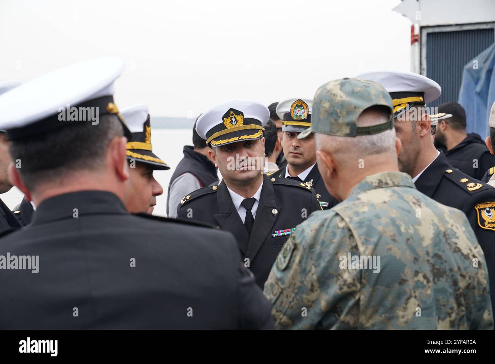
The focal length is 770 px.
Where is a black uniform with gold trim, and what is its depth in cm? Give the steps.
Location: (267, 218)
Edges: (178, 216), (320, 209)
Apparent size = √((320 − 178)² + (216 − 209)²) = 142 px
Real size ≈ 46.4 cm
Distance = focal length × real size / apparent size = 770 × 46.4 / 142 = 251.6 cm
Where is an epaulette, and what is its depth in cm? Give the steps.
Location: (176, 220)
Edges: (133, 213), (217, 227)
Apparent size = √((217 − 133)² + (227 − 213)²) = 85 px
Real size ≈ 16.2 cm
Distance = focal length × real size / apparent size = 770 × 16.2 / 85 = 146.8 cm
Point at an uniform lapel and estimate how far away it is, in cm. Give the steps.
Location: (262, 219)
Edges: (251, 261), (269, 177)
Apparent size = √((269 − 251)² + (261 − 177)²) = 86 px
Real size ≈ 27.6 cm
Distance = focal length × real size / apparent size = 770 × 27.6 / 86 = 247.1 cm
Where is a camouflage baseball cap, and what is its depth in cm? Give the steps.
Location: (347, 108)
Edges: (297, 135), (389, 97)
Apparent size = √((389 − 297)² + (135 − 97)²) = 100 px
Real size ≈ 22.3 cm
Distance = focal length × real size / apparent size = 770 × 22.3 / 100 = 171.7 cm
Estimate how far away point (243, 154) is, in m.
2.590
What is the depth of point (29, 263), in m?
1.364
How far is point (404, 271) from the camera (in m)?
1.575
